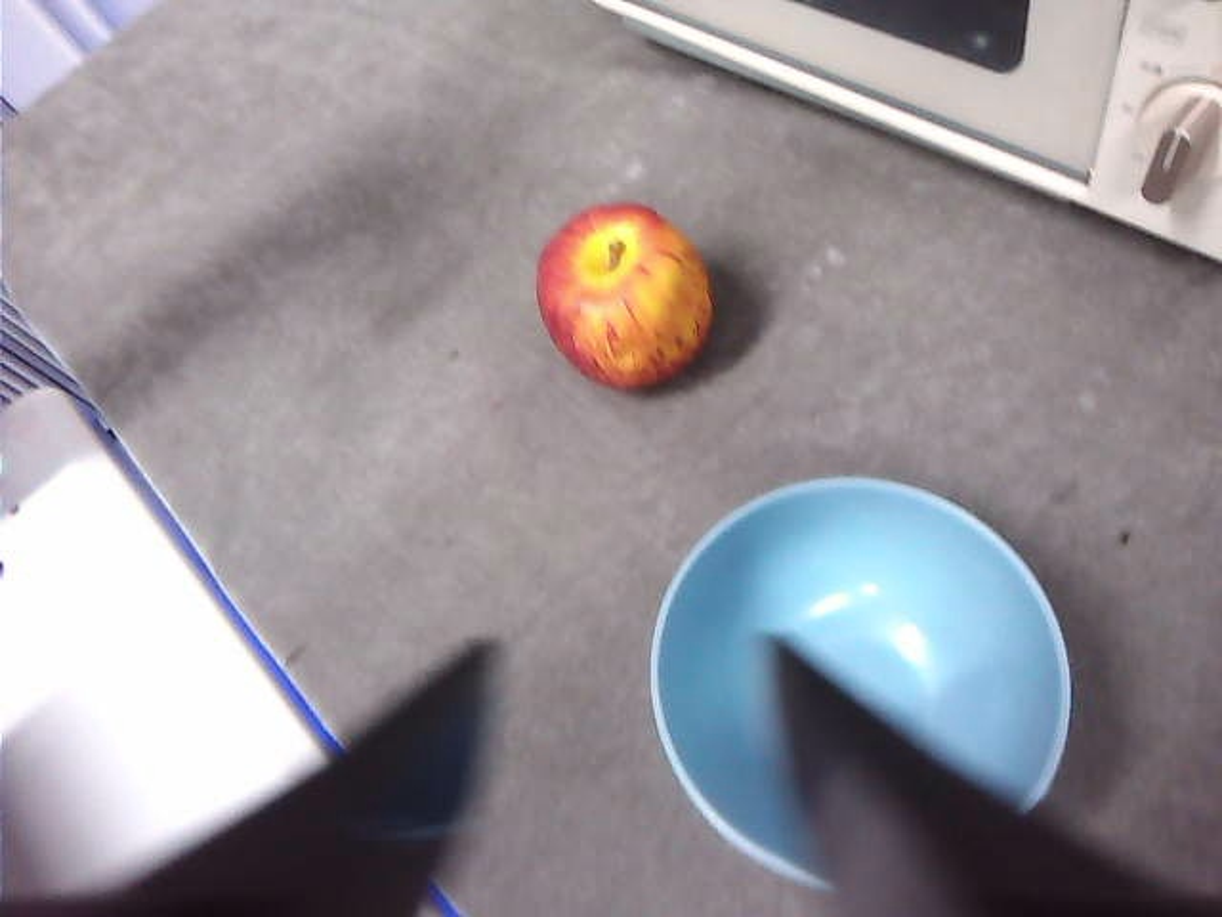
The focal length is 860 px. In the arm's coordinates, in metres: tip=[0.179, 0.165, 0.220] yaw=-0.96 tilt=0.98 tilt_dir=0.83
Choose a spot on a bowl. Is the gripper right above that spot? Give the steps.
Bowl: pixel (860, 669)
Spot straight below the gripper: (808, 861)
Offset right in the picture ≈ 0.025 m
Offset up in the picture ≈ 0.060 m
Picture right, in the arm's axes = (cos(yaw), sin(yaw)) = (cos(-0.96), sin(-0.96)) = (0.574, -0.819)
Picture up, in the arm's axes = (-sin(yaw), cos(yaw)) = (0.819, 0.574)
Move = offset right * picture right + offset up * picture up = 0.025 * (0.574, -0.819) + 0.060 * (0.819, 0.574) = (0.063, 0.014) m
Target = tip + move = (0.179, 0.165) + (0.063, 0.014) = (0.242, 0.179) m
Length of the move = sqrt(0.063^2 + 0.014^2) = 0.065 m
Lined up (within 0.02 m)? 0.065 >= 0.02, so no
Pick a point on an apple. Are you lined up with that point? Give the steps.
Apple: pixel (625, 295)
Spot straight below the gripper: (808, 861)
Offset right in the picture ≈ -0.042 m
Offset up in the picture ≈ 0.198 m
Picture right, in the arm's axes = (cos(yaw), sin(yaw)) = (cos(-0.96), sin(-0.96)) = (0.574, -0.819)
Picture up, in the arm's axes = (-sin(yaw), cos(yaw)) = (0.819, 0.574)
Move = offset right * picture right + offset up * picture up = -0.042 * (0.574, -0.819) + 0.198 * (0.819, 0.574) = (0.138, 0.148) m
Target = tip + move = (0.179, 0.165) + (0.138, 0.148) = (0.317, 0.313) m
Length of the move = sqrt(0.138^2 + 0.148^2) = 0.202 m
Lined up (within 0.02 m)? 0.202 >= 0.02, so no
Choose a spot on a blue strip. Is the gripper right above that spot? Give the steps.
Blue strip: pixel (231, 612)
Spot straight below the gripper: (808, 861)
Offset right in the picture ≈ -0.246 m
Offset up in the picture ≈ 0.110 m
Picture right, in the arm's axes = (cos(yaw), sin(yaw)) = (cos(-0.96), sin(-0.96)) = (0.574, -0.819)
Picture up, in the arm's axes = (-sin(yaw), cos(yaw)) = (0.819, 0.574)
Move = offset right * picture right + offset up * picture up = -0.246 * (0.574, -0.819) + 0.110 * (0.819, 0.574) = (-0.051, 0.265) m
Target = tip + move = (0.179, 0.165) + (-0.051, 0.265) = (0.128, 0.430) m
Length of the move = sqrt((-0.051)^2 + 0.265^2) = 0.270 m
Lined up (within 0.02 m)? 0.270 >= 0.02, so no
